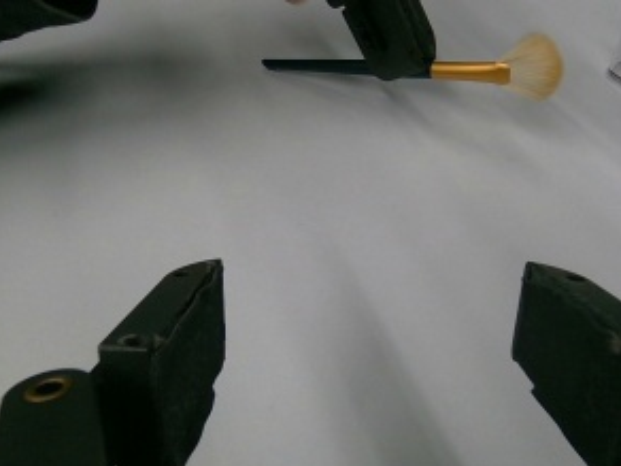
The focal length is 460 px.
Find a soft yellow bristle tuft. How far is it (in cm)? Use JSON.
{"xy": [532, 58], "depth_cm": 19.6}
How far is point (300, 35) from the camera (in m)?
0.287
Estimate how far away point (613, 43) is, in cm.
23.7
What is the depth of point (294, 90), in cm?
25.9
